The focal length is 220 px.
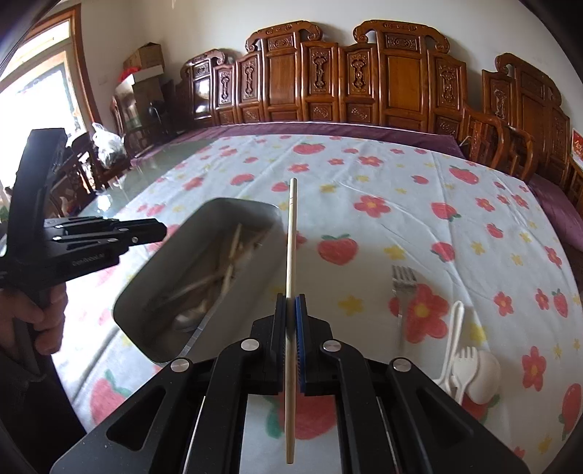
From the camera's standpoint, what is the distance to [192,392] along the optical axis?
0.197ft

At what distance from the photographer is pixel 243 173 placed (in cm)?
46.2

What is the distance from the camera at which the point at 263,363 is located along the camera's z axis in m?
0.07

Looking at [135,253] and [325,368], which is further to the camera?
[135,253]

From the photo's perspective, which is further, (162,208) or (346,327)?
(162,208)

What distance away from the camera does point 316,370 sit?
0.230ft

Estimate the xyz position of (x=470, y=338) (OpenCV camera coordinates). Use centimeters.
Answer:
(18.2, 9.3, 15.7)

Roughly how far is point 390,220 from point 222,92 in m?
1.58

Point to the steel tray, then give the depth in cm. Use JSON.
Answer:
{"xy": [160, 292], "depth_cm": 24.2}

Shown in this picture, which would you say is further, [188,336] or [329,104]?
[329,104]

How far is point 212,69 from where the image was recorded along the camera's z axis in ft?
3.94

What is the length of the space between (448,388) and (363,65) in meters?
1.32

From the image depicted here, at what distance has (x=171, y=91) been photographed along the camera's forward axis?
1441mm

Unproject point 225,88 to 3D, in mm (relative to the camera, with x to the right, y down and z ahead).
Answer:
(-456, -1118, 1254)

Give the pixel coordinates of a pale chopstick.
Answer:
(290, 255)

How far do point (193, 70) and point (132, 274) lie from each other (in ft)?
5.93

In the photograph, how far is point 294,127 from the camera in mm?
1057

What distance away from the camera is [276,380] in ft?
0.22

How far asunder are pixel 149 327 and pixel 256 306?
0.452 ft
